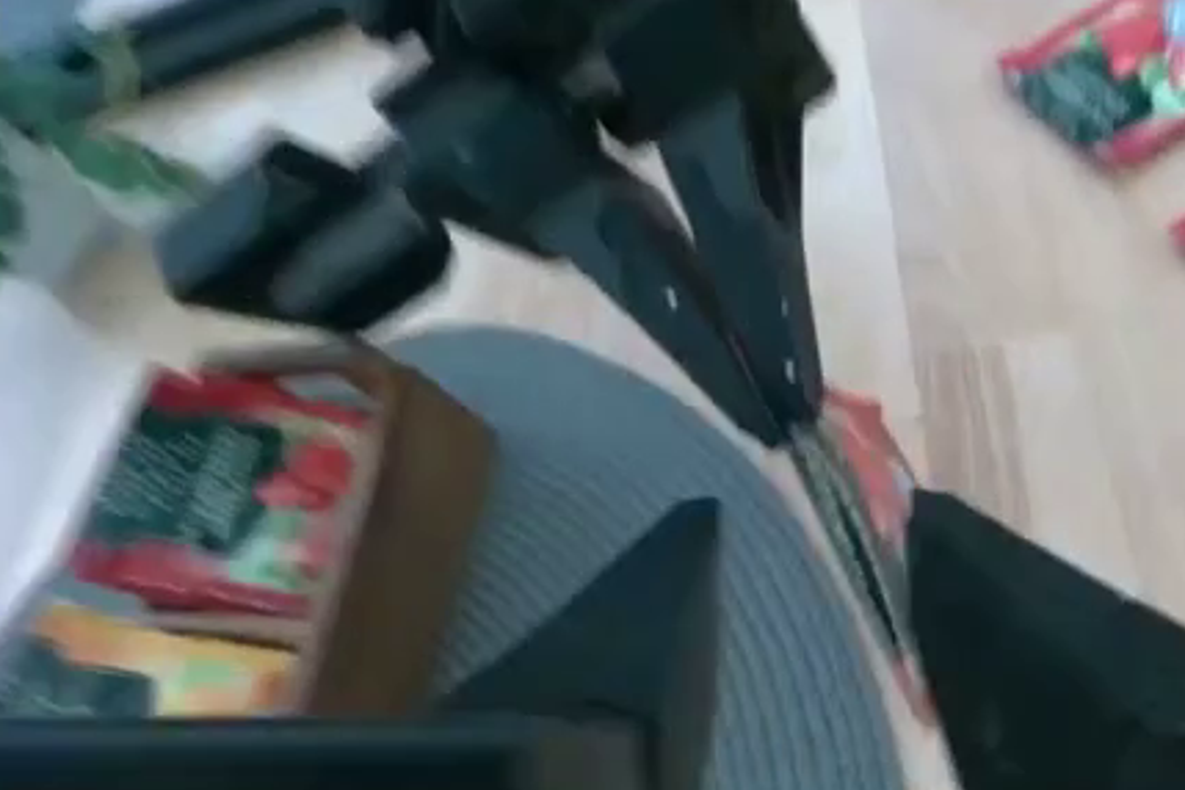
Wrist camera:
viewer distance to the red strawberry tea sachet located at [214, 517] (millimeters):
254
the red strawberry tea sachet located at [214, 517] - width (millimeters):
72
